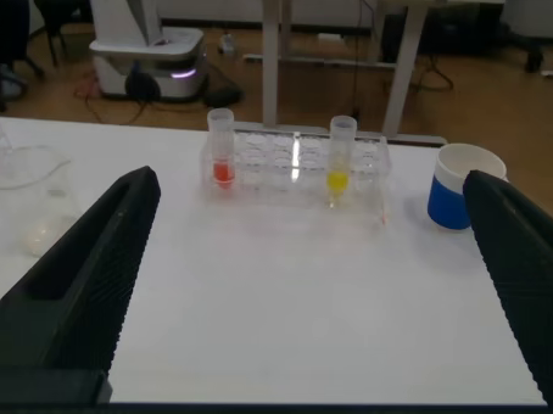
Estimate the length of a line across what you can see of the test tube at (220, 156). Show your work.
Physical size ≈ 10.6 cm
Edges: (220, 108), (221, 188)
Size in the image = √((221 − 220)² + (188 − 108)²) = 80 px
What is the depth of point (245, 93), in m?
2.370
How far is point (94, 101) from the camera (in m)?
2.245
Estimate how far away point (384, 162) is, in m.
0.489
